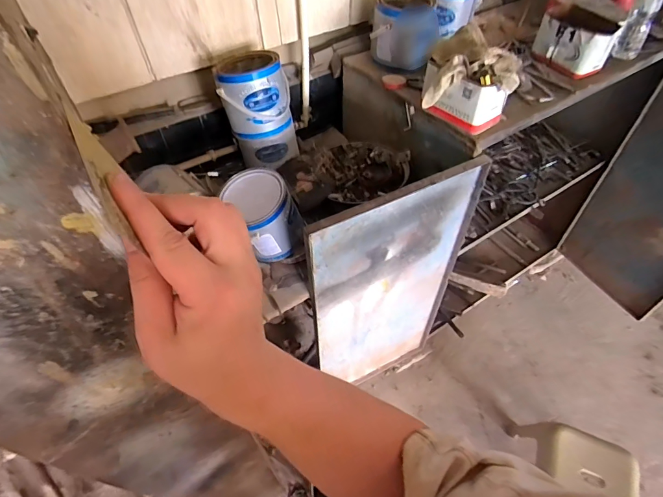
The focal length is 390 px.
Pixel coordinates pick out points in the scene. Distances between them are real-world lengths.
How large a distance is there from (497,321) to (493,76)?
4.339 ft

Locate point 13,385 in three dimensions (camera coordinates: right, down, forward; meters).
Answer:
(-0.239, 0.103, 0.294)

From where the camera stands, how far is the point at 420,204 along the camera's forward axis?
0.888 m

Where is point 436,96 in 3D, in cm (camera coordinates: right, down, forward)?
(23.2, -33.5, 86.6)

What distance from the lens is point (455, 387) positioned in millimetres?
1640

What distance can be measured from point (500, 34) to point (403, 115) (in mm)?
564

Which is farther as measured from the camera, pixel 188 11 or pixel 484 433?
pixel 484 433

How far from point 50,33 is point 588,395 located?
2.096m

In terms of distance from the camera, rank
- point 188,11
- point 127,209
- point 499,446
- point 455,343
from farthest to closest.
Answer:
point 455,343
point 499,446
point 188,11
point 127,209

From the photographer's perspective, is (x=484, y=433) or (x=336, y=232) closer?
(x=336, y=232)

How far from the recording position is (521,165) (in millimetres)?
1564

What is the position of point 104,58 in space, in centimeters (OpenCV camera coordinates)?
(-48.1, -40.2, 82.9)

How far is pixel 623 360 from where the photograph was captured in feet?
5.601

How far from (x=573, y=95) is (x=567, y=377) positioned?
1.215 meters

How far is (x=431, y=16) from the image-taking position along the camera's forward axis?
1030 mm

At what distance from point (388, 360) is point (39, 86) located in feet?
5.046

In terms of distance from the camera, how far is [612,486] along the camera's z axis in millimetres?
1174

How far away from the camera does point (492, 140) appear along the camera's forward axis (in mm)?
880

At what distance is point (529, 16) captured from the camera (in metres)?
1.326

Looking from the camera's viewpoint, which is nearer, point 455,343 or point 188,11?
point 188,11

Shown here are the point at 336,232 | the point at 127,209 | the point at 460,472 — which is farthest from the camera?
the point at 336,232

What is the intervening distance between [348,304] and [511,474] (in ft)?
2.471

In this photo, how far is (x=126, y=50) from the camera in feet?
2.791
